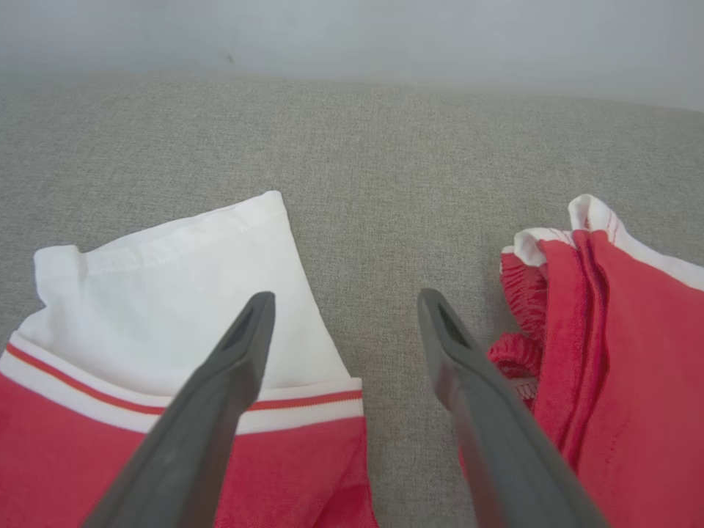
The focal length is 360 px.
**Is the point at <177, 435> more remote from the camera than the white sleeve at <182, 279>?
(A) Yes (B) No**
B

**Tell me how much more distant the point at <302, 167> is than the point at <697, 322>.
(A) 0.112 m (B) 0.184 m (C) 0.041 m (D) 0.068 m**
D

**Could you work out the distance between the point at <27, 298> and the white sleeve at <182, 279>?
(A) 0.079 m (B) 0.047 m (C) 0.029 m (D) 0.130 m**
A

**Is the point at <260, 207> at less than 0.1 m from the camera?
(A) No (B) Yes**
A

**Can you tell how far the point at <27, 298> is from the camera?
(A) 1.298 m (B) 0.346 m (C) 0.178 m (D) 0.670 m**
C

**Which is the far one, the point at <221, 258> or the point at <679, 427>?
(A) the point at <221, 258> (B) the point at <679, 427>**
A

